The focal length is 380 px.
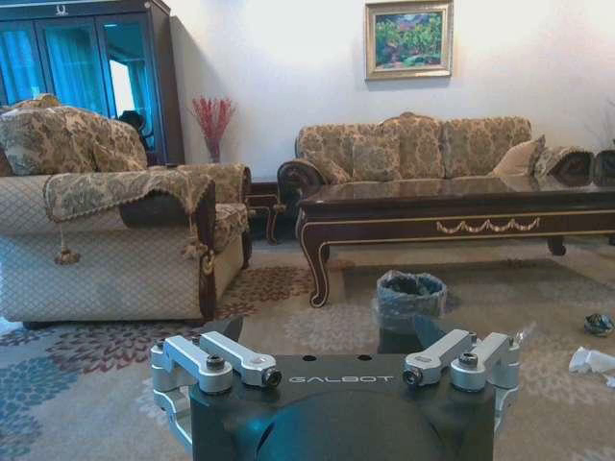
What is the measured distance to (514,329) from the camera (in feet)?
4.915

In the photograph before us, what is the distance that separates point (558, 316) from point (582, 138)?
9.276 feet

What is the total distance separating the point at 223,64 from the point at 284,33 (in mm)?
651

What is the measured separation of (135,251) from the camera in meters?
1.565

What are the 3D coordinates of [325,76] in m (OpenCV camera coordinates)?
(0.159, -1.506, 3.579)

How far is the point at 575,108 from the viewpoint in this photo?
3.526 metres

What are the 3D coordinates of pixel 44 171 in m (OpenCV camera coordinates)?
(-1.067, -0.258, 1.520)

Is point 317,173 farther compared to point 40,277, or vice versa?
point 317,173

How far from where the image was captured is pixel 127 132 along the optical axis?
2234mm

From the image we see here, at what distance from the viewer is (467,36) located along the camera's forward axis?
3.451 meters

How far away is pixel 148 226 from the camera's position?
1.446m

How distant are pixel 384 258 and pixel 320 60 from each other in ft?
6.894

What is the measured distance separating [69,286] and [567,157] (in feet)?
10.493

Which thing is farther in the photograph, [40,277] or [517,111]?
[517,111]

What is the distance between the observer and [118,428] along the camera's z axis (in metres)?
1.045

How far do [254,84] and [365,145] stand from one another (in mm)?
1267

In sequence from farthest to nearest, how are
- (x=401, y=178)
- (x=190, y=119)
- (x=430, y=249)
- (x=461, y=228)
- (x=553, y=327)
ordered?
(x=190, y=119), (x=401, y=178), (x=430, y=249), (x=461, y=228), (x=553, y=327)

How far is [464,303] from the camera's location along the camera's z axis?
69.42 inches

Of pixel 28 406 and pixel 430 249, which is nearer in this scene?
pixel 28 406

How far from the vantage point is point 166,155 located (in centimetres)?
341.8

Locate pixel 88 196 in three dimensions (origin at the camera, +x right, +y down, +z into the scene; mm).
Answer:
(-807, -143, 1385)

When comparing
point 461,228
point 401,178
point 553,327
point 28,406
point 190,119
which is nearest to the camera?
point 28,406

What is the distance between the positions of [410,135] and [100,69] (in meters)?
2.797
